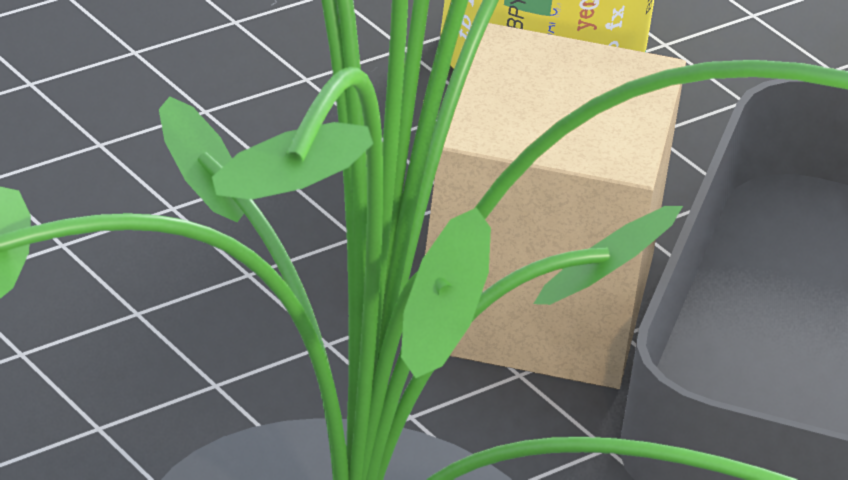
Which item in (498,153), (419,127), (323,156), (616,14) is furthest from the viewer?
(616,14)

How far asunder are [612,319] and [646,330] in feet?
0.10

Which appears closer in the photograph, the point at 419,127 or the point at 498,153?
the point at 419,127

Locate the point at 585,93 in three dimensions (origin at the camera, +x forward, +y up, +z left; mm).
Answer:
(1261, 50, -55)

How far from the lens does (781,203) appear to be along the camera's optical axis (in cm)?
136.6

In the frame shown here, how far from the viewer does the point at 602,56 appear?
1282 mm

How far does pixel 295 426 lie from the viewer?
3.465 feet

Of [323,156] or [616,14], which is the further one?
[616,14]

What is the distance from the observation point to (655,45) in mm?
1455

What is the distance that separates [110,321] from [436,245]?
36.5 cm

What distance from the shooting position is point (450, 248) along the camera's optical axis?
0.92 meters

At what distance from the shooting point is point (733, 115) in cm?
133.5

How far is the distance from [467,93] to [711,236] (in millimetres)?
135

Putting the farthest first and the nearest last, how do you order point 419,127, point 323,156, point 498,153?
point 498,153, point 419,127, point 323,156

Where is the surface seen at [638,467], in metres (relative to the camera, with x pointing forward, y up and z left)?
(1.220, -0.075, -0.071)

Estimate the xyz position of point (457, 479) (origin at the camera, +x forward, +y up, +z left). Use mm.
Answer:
(1044, -68, -9)

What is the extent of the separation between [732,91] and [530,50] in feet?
0.57

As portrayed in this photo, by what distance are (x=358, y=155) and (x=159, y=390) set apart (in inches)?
18.53

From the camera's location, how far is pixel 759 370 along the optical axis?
1.28 m

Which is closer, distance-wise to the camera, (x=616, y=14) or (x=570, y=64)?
(x=570, y=64)

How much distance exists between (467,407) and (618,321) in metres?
0.06

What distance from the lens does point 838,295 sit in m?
1.32

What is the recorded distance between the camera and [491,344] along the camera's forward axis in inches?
49.75
